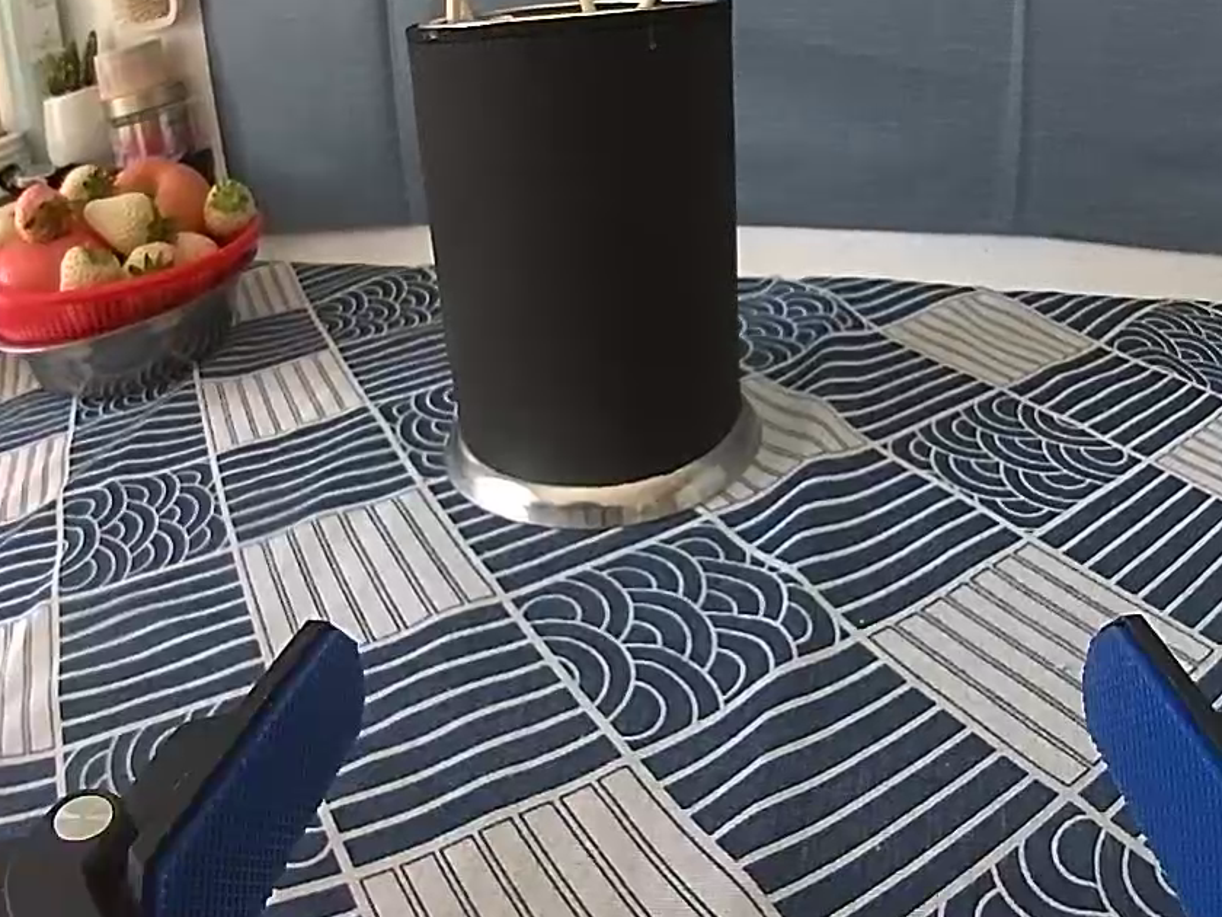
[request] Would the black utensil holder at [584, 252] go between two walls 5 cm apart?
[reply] no
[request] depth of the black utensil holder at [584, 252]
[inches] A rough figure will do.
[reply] 10 in
